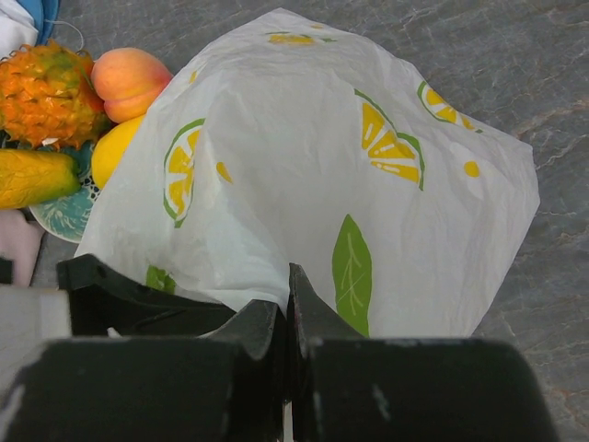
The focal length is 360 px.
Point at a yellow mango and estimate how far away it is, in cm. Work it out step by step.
Position in the image: (35, 177)
Opposite edges: (40, 151), (40, 202)
Apparent size = 202 - 151 = 51 px
Actual size ≈ 5.2 cm
Depth = focal length × actual size / apparent size = 360 × 5.2 / 51 = 36.7 cm
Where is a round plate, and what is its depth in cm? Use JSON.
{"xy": [64, 215], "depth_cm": 39.2}
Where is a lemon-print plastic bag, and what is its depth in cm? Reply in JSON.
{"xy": [297, 145], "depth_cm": 19.5}
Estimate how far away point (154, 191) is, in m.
0.232
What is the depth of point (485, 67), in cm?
35.9
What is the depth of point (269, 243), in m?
0.146
